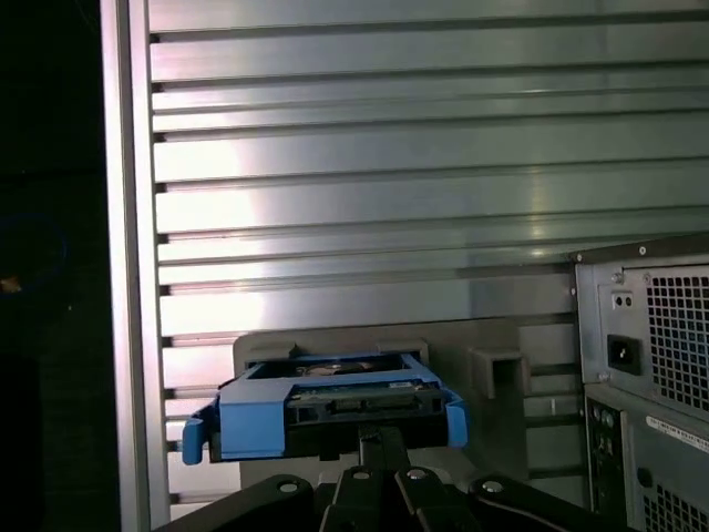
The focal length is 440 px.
The Euclidean distance from the spot at (x=464, y=296) to the blue bracket at (x=249, y=426) measures 21.1 centimetres.
The camera is separated from the blue bracket at (x=249, y=426) by 17.7 centimetres.
From the look of it, the spot at (x=460, y=177) is 34.3 centimetres from the camera.
With the spot at (x=269, y=371) set to zero depth, the spot at (x=428, y=239) sits at 7.1 centimetres.
A string stretched from the spot at (x=428, y=239) to the spot at (x=194, y=208) would measure 18.3 centimetres.
Comparing how far the spot at (x=646, y=244) and the spot at (x=464, y=296) are from the camera, the farther is the spot at (x=464, y=296).
Straight-line distance, the spot at (x=269, y=371) to the spot at (x=308, y=181): 15.0 centimetres.
